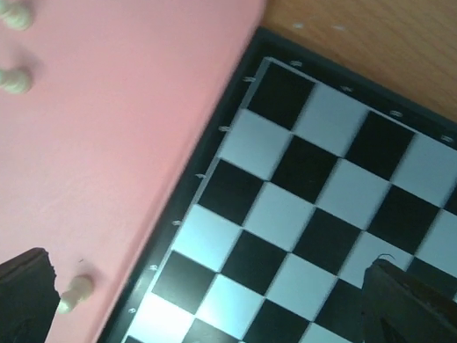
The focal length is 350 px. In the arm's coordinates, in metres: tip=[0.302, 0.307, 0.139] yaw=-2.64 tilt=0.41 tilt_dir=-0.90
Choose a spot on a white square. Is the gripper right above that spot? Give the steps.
White square: at (453, 246)
Going straight down, the gripper lands at: (225, 200)
Gap right in the image ~ 0.132 m
Gap up in the image ~ -0.024 m
Image right, in the arm's axes = (cos(yaw), sin(yaw)) = (cos(-2.64), sin(-2.64)) = (-0.877, -0.481)
Image up, in the arm's axes = (-sin(yaw), cos(yaw)) = (0.481, -0.877)
Move = gap right * image right + gap up * image up = 0.132 * (-0.877, -0.481) + (-0.024) * (0.481, -0.877) = (-0.127, -0.042) m
Target = tip + move = (0.302, 0.307) + (-0.127, -0.042) = (0.175, 0.265) m
Length of the move = sqrt((-0.127)**2 + (-0.042)**2) = 0.134 m
Lined up (within 0.02 m)? 0.134 >= 0.02, so no
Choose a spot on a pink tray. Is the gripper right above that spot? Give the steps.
Pink tray: at (134, 42)
Going straight down, the gripper lands at: (225, 200)
Gap right in the image ~ -0.059 m
Gap up in the image ~ 0.096 m
Image right, in the arm's axes = (cos(yaw), sin(yaw)) = (cos(-2.64), sin(-2.64)) = (-0.877, -0.481)
Image up, in the arm's axes = (-sin(yaw), cos(yaw)) = (0.481, -0.877)
Move = gap right * image right + gap up * image up = -0.059 * (-0.877, -0.481) + 0.096 * (0.481, -0.877) = (0.098, -0.056) m
Target = tip + move = (0.302, 0.307) + (0.098, -0.056) = (0.400, 0.251) m
Length of the move = sqrt(0.098**2 + (-0.056)**2) = 0.113 m
Lined up (within 0.02 m)? 0.113 >= 0.02, so no
